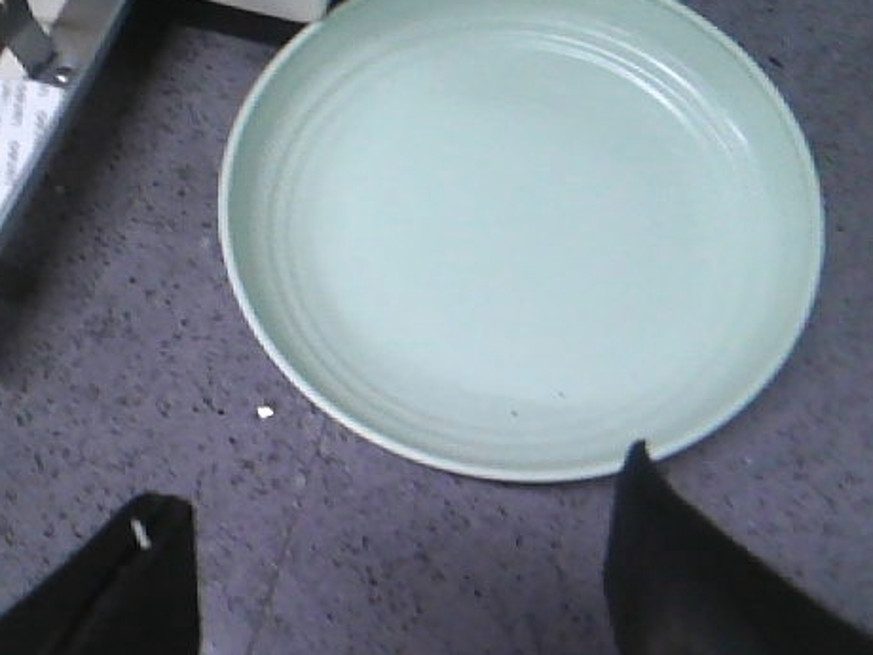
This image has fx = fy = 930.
Robot, how far are your fingertips from the pale green plate near (520, 204)? [inches] Answer in a sentence. -> It measures 9.3 in.
